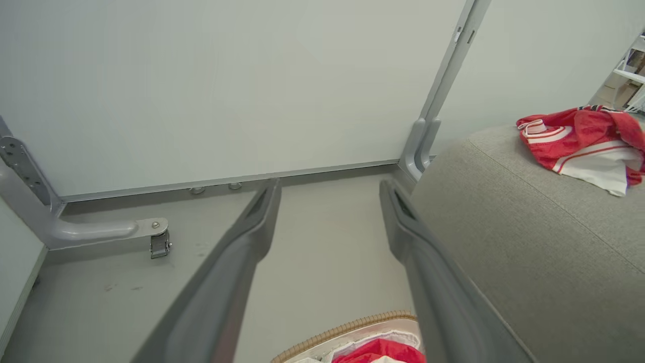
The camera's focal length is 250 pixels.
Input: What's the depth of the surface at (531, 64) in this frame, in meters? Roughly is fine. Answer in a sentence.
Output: The depth of the surface at (531, 64) is 0.80 meters.
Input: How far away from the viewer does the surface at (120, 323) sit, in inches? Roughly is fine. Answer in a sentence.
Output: From the viewpoint of this photo, the surface at (120, 323) is 17 inches away.
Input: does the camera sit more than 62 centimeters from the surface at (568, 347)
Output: no
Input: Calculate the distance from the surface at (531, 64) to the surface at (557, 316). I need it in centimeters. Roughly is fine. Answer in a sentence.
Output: Between the surface at (531, 64) and the surface at (557, 316), the distance is 82 centimeters.
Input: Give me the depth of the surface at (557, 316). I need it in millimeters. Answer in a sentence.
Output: From where the picture was taken, the surface at (557, 316) is about 347 millimeters away.
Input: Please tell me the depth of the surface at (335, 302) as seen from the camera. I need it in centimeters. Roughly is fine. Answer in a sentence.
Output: The range from the camera to the surface at (335, 302) is 53 centimeters.
